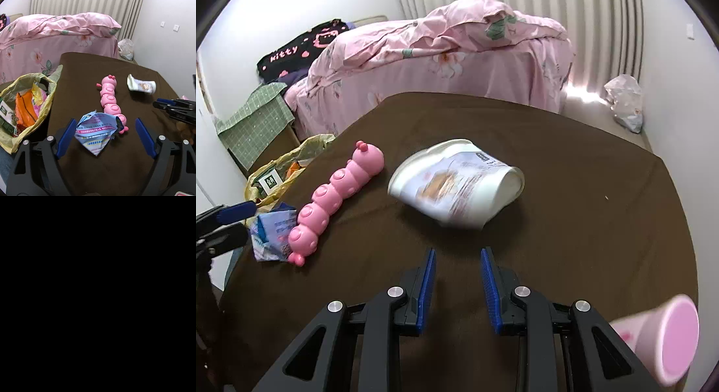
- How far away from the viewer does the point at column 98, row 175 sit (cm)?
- roughly 10.4 centimetres
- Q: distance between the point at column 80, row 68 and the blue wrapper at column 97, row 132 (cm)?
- roughly 22.2 centimetres
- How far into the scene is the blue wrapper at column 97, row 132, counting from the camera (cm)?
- roughly 12.6 centimetres
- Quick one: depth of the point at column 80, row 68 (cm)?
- roughly 28.5 centimetres
